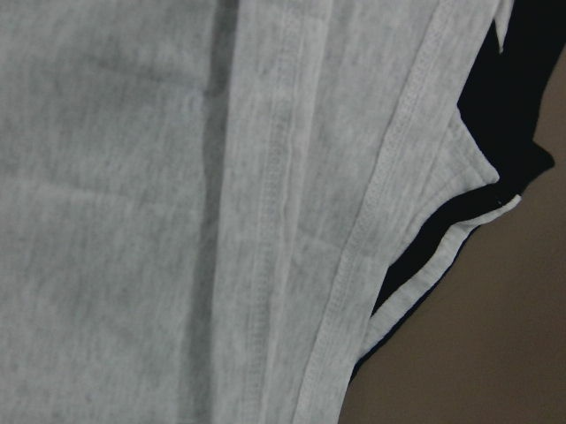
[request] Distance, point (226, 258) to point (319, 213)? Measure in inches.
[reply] Around 1.5 inches.
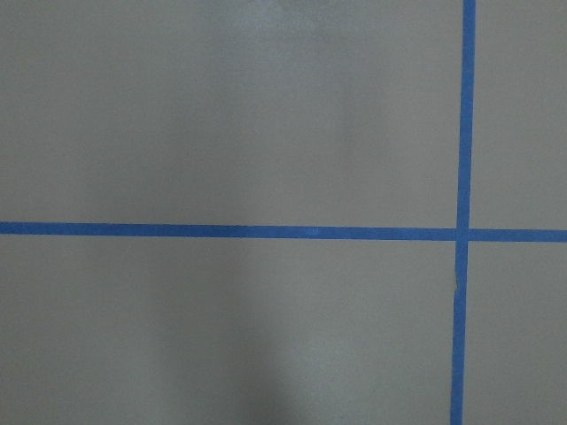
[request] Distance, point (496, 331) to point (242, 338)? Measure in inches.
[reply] Around 8.2 inches.
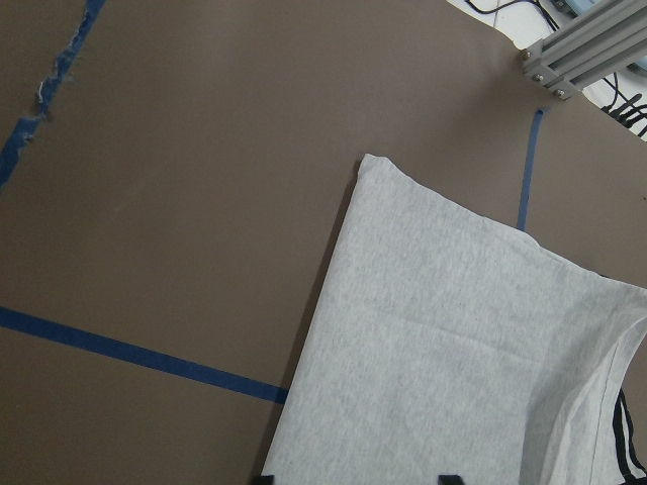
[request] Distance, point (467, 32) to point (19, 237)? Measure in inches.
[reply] Around 17.0 inches.
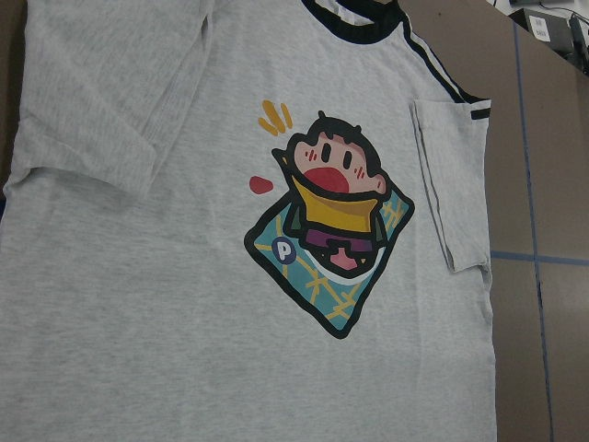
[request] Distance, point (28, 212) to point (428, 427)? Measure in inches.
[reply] Around 16.6 inches.
